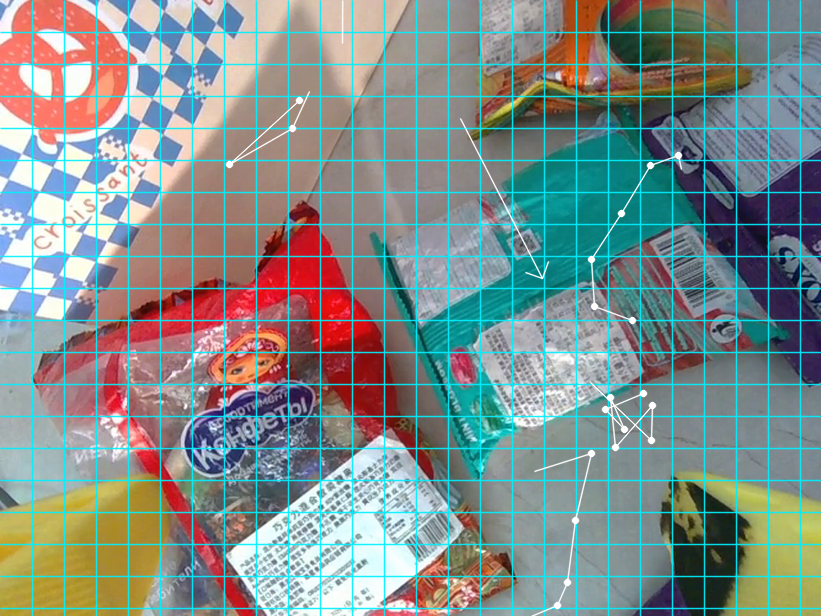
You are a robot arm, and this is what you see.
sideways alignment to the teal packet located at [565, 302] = right 6.7 cm
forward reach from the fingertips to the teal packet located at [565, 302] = 12.9 cm
